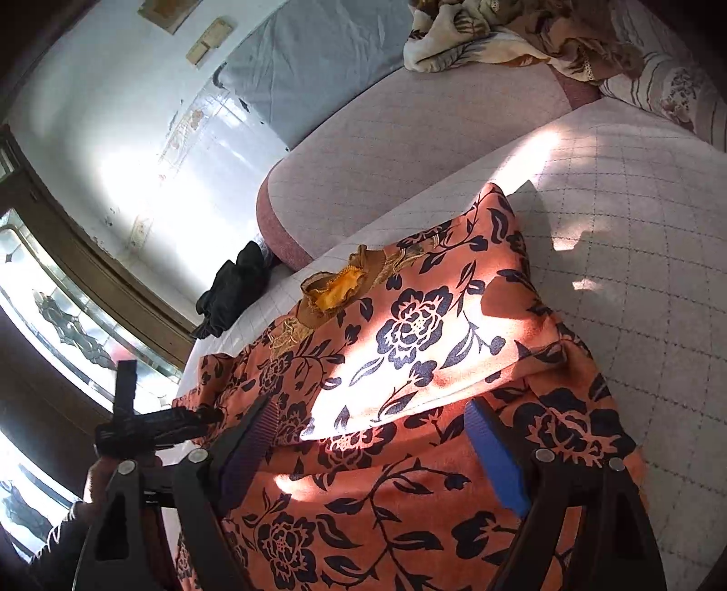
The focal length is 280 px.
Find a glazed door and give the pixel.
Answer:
(55,296)

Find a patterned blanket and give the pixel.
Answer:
(490,40)

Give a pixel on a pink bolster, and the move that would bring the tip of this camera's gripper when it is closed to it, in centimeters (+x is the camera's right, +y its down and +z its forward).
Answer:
[363, 182], offset (-1.1, -28.9, 34.1)

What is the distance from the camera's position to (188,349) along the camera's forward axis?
3.761 ft

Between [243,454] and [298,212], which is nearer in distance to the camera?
[243,454]

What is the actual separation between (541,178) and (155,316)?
1.447 m

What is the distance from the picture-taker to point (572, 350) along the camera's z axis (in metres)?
0.118

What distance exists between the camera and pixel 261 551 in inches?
6.29

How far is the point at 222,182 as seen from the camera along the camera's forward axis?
0.768 metres

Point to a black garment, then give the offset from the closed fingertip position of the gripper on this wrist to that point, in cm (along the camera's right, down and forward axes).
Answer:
[231,291], offset (-32.0, -10.6, 46.7)

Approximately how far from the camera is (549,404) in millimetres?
116

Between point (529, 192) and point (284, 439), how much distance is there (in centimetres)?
35.9

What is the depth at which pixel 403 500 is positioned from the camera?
5.49 inches

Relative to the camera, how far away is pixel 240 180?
0.761 meters

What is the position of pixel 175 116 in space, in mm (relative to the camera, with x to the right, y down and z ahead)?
(-636, -672, 568)

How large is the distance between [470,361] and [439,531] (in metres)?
0.103

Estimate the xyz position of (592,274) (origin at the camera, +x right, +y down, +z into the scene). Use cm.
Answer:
(15.7, -3.3, 15.0)

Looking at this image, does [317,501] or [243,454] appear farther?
[317,501]

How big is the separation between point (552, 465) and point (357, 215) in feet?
1.692

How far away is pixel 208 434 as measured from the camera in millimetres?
335

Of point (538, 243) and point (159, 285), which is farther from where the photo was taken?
point (159, 285)

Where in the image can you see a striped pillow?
(673, 91)
